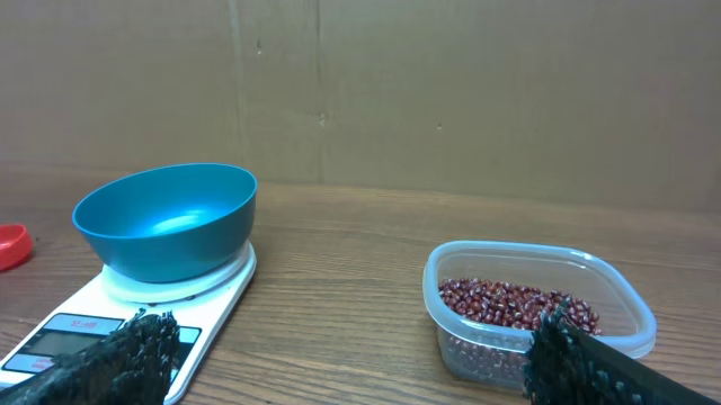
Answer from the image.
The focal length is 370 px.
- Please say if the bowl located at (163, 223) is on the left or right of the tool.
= left
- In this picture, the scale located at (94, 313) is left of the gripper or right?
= left
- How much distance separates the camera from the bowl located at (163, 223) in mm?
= 423
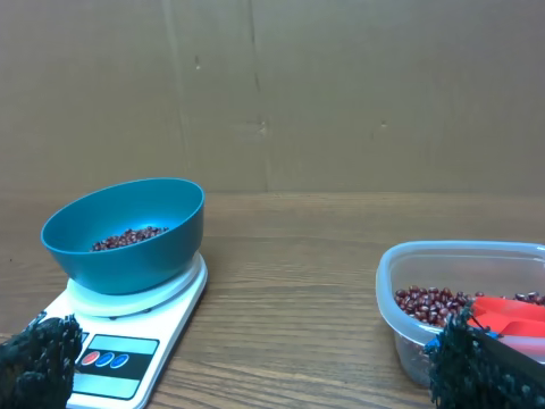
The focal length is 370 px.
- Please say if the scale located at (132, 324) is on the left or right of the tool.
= left
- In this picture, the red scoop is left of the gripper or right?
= right
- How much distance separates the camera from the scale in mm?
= 344
